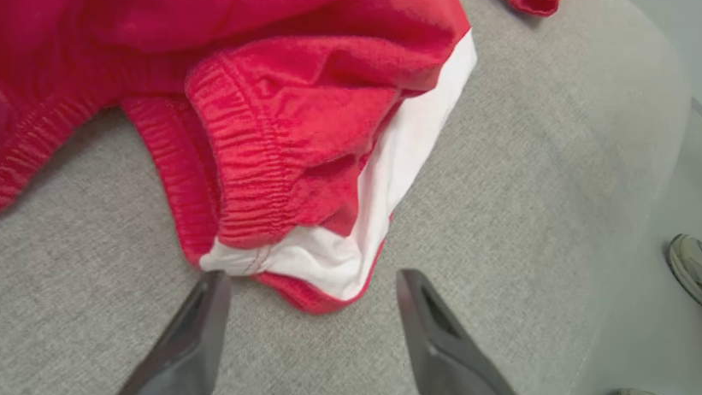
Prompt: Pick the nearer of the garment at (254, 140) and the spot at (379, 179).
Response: The garment at (254, 140)

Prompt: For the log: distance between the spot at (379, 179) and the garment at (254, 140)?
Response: 0.07 m

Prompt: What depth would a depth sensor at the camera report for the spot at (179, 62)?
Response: 0.14 m

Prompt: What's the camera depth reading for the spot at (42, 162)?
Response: 0.13 m

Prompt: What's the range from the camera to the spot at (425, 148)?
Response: 0.21 m

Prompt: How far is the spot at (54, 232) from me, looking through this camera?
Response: 0.13 m

